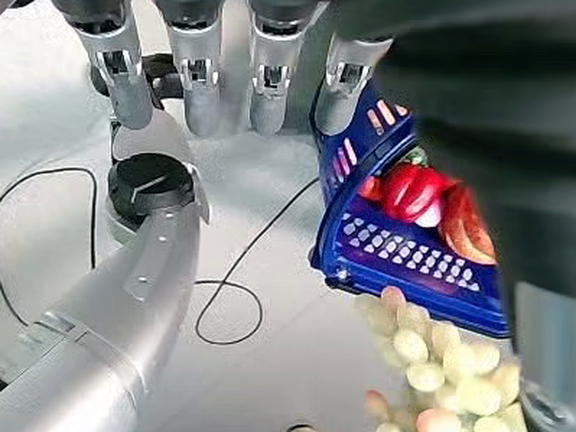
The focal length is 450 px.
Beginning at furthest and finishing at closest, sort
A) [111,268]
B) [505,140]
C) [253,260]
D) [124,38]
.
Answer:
[253,260], [111,268], [124,38], [505,140]

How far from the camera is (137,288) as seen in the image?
35.6 centimetres

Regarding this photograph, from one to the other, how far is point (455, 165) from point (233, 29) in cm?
73.4

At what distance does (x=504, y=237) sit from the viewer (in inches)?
2.96

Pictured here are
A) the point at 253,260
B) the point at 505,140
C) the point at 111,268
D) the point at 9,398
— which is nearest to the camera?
the point at 505,140

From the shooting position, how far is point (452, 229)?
0.708 m

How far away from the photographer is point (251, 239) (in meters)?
1.063

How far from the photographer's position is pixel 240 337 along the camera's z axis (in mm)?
1380

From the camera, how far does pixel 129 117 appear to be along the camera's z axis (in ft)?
0.505

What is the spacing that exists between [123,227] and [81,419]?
23.1cm

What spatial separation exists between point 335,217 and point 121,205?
24.5 centimetres

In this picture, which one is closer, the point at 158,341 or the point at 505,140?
the point at 505,140

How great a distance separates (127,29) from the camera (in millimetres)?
122

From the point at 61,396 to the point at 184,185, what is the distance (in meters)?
0.231

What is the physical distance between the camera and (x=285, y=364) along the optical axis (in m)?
1.490

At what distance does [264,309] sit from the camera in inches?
50.28

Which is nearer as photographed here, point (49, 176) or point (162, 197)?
point (162, 197)

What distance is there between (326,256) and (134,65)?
456mm

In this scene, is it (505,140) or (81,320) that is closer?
(505,140)

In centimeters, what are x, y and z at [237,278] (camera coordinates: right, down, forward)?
(-13.4, 16.4, 116.9)

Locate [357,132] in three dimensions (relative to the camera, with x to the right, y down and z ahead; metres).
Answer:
(0.085, -0.104, 0.586)

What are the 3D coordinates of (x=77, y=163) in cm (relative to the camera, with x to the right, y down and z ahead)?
(-41.7, -10.3, 85.5)

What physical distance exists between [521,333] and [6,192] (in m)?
1.009
